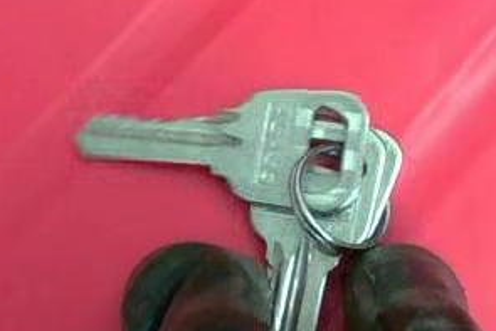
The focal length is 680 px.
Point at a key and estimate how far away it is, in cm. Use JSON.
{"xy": [253, 141], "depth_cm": 10.7}
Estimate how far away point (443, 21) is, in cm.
11.7
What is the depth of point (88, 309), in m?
0.107
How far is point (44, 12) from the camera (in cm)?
11.4
